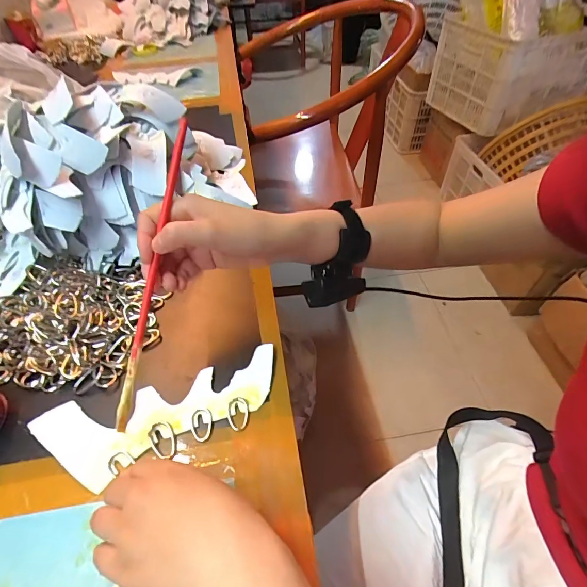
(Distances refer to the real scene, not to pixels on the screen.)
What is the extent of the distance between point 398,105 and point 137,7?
1.368 m

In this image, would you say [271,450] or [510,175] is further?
[510,175]

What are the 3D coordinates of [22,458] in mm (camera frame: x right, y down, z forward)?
(-230, 140, 303)

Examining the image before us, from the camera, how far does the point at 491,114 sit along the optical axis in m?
1.379

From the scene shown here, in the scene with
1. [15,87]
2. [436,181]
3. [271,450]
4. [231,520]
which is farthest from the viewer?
[436,181]

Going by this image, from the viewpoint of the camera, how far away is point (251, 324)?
16.10 inches

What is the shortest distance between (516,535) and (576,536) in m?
0.048

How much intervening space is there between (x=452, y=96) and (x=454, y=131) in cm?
28.9

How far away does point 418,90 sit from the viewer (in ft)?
5.969

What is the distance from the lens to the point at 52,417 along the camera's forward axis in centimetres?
32.3

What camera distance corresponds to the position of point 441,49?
1.665 meters

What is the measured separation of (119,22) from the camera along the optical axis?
3.291ft

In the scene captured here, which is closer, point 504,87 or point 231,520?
point 231,520

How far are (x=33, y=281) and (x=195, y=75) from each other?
2.033 feet

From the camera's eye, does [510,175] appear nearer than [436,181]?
Yes

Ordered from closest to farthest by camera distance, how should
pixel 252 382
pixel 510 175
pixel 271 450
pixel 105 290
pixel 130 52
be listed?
pixel 271 450
pixel 252 382
pixel 105 290
pixel 130 52
pixel 510 175

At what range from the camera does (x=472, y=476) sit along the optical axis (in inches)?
15.70

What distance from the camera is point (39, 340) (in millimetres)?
352

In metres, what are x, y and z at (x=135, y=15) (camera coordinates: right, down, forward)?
(-0.418, -0.737, 0.945)

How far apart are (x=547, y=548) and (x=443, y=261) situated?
28.7 centimetres

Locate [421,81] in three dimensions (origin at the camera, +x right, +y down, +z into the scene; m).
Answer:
(0.652, -1.077, 1.812)

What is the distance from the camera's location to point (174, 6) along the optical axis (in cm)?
89.7

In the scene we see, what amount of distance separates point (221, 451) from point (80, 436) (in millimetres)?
124
